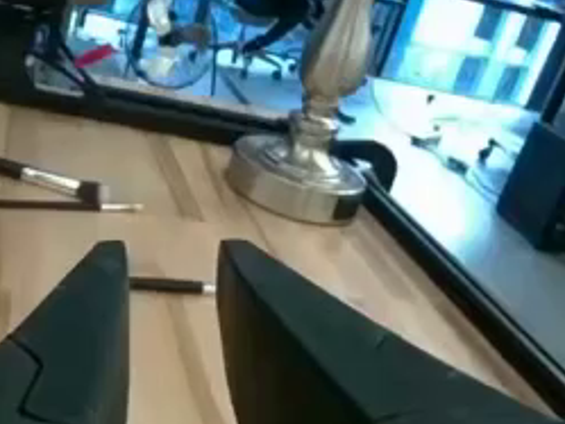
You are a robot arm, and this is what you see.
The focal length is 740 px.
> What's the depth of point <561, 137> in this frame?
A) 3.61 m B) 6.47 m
A
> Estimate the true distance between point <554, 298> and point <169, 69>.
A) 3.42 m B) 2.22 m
B
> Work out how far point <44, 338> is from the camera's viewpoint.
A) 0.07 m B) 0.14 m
A
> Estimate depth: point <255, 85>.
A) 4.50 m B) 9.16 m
A
